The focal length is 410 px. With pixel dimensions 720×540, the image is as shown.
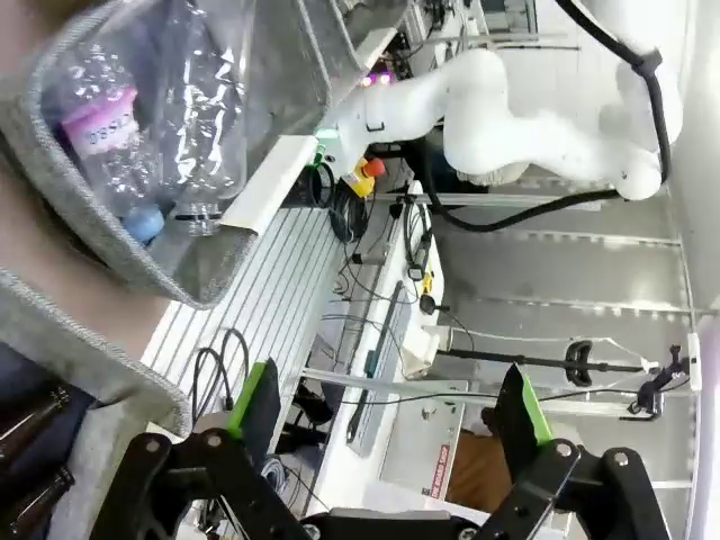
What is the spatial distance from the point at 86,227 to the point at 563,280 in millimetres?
2880

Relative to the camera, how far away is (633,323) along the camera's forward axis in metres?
2.31

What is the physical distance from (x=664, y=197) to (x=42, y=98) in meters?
3.73

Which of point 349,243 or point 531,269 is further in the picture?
point 531,269

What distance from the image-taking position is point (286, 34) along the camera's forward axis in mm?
364

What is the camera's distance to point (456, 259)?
9.722 ft

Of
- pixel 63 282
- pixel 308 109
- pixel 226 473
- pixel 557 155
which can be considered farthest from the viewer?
pixel 557 155

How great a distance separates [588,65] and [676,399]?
2543 mm

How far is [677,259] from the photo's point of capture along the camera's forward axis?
94.84 inches

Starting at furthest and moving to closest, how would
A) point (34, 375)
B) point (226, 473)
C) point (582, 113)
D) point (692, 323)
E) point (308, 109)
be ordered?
point (582, 113)
point (692, 323)
point (308, 109)
point (34, 375)
point (226, 473)

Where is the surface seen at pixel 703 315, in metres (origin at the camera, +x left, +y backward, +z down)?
(-2.395, -2.119, 0.278)

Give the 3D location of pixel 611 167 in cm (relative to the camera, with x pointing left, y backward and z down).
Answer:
(-43.1, -59.4, -18.7)

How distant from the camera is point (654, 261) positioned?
8.058ft

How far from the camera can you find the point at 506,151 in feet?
2.02

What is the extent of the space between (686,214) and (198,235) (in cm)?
349.6

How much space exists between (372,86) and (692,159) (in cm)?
318.2

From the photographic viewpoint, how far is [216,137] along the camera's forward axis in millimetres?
374

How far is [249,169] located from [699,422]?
2.83 metres

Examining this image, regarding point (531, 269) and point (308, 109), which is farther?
point (531, 269)

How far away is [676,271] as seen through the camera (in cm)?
236.5

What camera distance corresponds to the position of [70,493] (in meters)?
0.22

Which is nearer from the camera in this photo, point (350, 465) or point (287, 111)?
point (287, 111)

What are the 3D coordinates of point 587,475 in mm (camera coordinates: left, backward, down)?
(-59, -86, 52)
